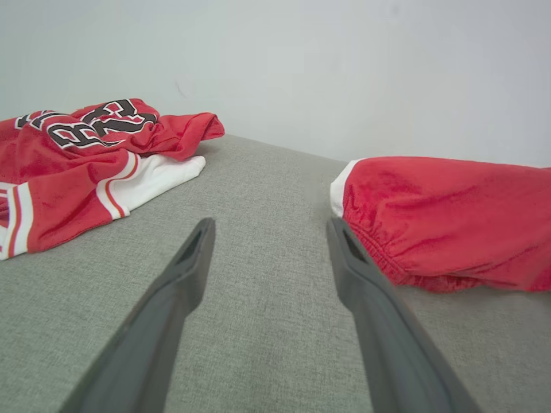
ok so pixel (x=21, y=397) and pixel (x=80, y=215), which one is further away from the camera in this shot -> pixel (x=80, y=215)
ok so the garment at pixel (x=473, y=223) and pixel (x=401, y=313), which one is further away from the camera in this shot -> the garment at pixel (x=473, y=223)
ok so pixel (x=27, y=174) and pixel (x=18, y=33), which one is further away from the camera in this shot -> pixel (x=18, y=33)
